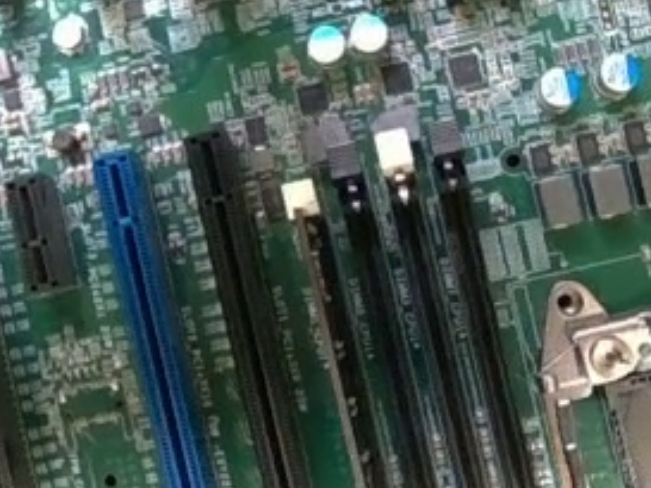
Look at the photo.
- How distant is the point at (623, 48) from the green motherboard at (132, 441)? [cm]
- 13.9 centimeters
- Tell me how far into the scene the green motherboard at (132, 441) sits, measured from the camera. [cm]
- 21.1 centimeters
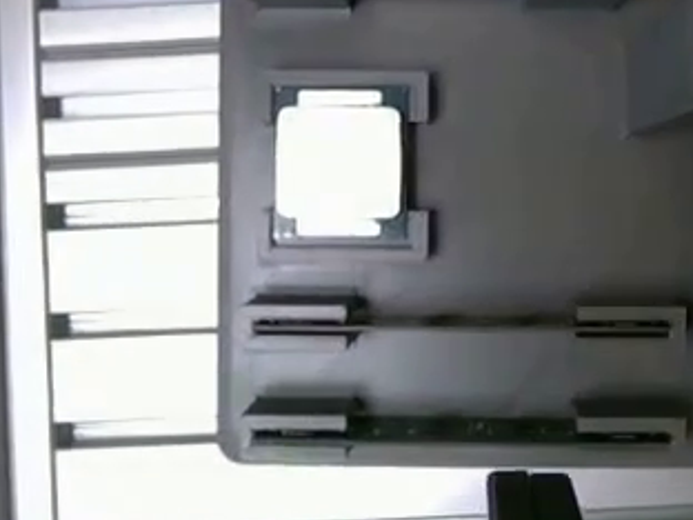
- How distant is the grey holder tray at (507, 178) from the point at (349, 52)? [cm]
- 7.1 centimeters
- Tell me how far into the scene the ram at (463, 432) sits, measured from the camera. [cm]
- 29.6 centimeters
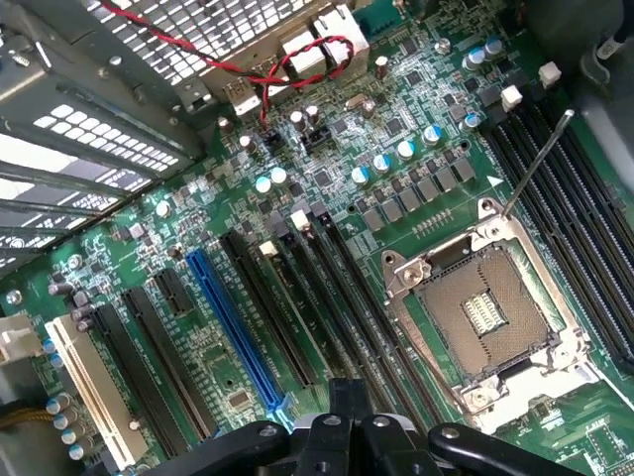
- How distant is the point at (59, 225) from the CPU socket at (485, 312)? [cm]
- 22.4 centimeters
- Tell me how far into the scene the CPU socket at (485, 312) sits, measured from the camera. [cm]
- 20.0 centimeters
